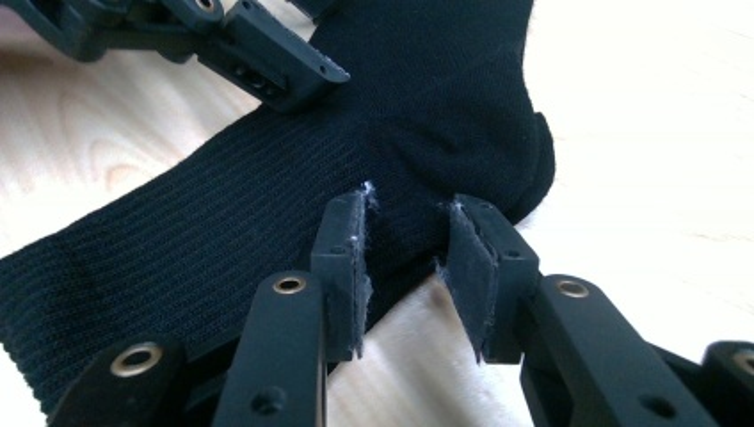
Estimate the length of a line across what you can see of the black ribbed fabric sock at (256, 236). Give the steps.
Physical span ~ 17.4 cm
Endpoints: (35, 393), (522, 48)
Apparent span = sqrt((522 - 35)**2 + (393 - 48)**2) = 597 px
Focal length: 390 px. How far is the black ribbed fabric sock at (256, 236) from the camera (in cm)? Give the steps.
Depth = focal length * physical span / apparent span = 390 * 17.4 / 597 = 11.4 cm
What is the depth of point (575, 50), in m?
0.151
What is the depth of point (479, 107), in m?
0.118
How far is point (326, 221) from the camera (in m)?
0.083
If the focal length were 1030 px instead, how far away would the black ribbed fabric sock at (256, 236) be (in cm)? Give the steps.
Depth = focal length * physical span / apparent span = 1030 * 17.4 / 597 = 30.0 cm
